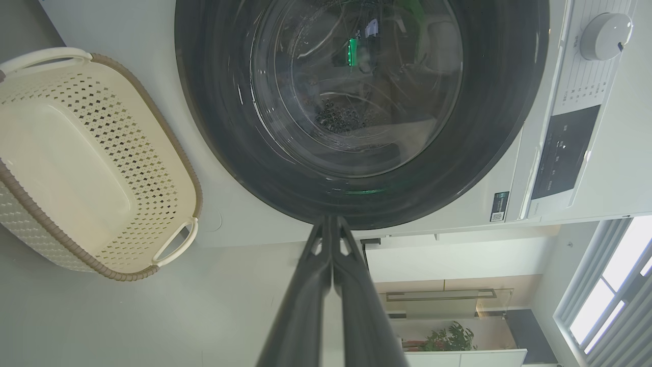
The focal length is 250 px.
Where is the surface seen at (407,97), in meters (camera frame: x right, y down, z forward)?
(0.114, -0.141, 0.355)

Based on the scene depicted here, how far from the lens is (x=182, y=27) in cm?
27.9

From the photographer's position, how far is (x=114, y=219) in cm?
36.7

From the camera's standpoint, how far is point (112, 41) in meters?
0.317

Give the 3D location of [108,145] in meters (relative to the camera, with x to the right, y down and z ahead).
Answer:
(-0.338, -0.079, 0.369)

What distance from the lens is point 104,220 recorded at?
1.191 ft

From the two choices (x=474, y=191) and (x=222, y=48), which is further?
(x=474, y=191)

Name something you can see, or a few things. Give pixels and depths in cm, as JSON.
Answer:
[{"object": "control panel", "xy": [563, 153], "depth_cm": 39.8}]

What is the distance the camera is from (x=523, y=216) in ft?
1.506

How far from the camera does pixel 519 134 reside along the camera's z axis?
0.371 meters

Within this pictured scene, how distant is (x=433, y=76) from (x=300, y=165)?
0.228 m

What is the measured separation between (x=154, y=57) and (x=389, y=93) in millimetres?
327

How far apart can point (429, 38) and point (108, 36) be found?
0.425 meters

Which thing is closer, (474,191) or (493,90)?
(493,90)

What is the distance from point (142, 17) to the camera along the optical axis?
298mm

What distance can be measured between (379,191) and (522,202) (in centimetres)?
27.4

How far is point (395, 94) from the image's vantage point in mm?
357
